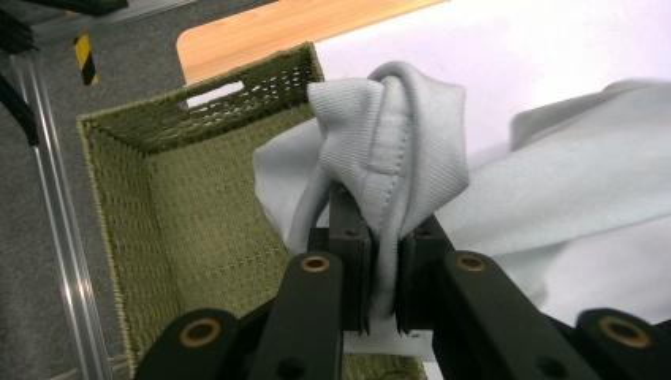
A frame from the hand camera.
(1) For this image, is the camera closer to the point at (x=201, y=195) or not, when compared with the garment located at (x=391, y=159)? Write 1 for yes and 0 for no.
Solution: 0
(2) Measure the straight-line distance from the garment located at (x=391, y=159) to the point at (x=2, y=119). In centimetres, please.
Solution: Around 166.9 cm.
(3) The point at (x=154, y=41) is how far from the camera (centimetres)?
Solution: Roughly 123.4 cm.
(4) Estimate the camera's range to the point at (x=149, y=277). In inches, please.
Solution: The camera is 15.1 in from the point at (x=149, y=277).
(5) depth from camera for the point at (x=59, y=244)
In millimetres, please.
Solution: Roughly 1116 mm from the viewpoint.
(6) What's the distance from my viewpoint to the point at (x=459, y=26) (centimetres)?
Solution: The camera is 48.8 cm from the point at (x=459, y=26).
